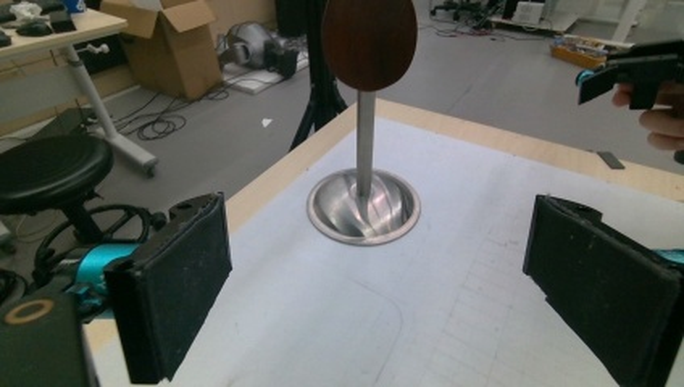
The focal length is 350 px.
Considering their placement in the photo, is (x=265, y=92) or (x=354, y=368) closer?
(x=354, y=368)

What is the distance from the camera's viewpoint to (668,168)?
1.514 m

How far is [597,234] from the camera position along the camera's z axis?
0.073 metres

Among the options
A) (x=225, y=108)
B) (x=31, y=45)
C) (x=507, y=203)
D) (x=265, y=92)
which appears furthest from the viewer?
(x=265, y=92)

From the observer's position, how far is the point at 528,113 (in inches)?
75.91

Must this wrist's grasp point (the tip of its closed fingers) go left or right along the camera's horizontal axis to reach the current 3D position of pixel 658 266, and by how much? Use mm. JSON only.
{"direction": "right", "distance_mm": 44}

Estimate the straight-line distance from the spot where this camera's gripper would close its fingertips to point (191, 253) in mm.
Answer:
57

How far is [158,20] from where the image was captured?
1793mm

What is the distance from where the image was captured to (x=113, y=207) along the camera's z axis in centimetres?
119.8

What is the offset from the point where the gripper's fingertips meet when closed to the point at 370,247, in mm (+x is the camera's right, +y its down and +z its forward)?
(24, 58, 296)

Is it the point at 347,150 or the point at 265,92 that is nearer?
the point at 347,150

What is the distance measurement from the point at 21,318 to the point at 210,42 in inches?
91.92

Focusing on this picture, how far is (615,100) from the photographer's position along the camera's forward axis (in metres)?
0.329

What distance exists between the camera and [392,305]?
348mm

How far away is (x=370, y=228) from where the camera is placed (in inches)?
16.76

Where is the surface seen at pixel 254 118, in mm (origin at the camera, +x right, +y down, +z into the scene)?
(-475, -408, 1931)

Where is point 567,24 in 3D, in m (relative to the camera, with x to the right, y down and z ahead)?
(1.924, -1.420, 2.934)

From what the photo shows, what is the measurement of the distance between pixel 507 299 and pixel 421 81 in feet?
7.036

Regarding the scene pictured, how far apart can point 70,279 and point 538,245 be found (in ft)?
0.359

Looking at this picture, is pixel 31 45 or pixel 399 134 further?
pixel 31 45

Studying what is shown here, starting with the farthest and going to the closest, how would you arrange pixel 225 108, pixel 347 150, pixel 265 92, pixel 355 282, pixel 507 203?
pixel 265 92 > pixel 225 108 > pixel 347 150 > pixel 507 203 > pixel 355 282

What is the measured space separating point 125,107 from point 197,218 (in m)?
2.419

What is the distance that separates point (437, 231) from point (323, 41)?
261mm

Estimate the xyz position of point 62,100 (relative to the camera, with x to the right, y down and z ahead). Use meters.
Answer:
(-1.211, -0.399, 1.508)

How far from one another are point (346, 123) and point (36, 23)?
3.751ft

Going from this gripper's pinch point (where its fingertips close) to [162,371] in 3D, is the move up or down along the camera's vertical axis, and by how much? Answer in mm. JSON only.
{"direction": "down", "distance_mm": 27}

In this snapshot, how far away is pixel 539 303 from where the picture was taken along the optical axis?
1.130 ft
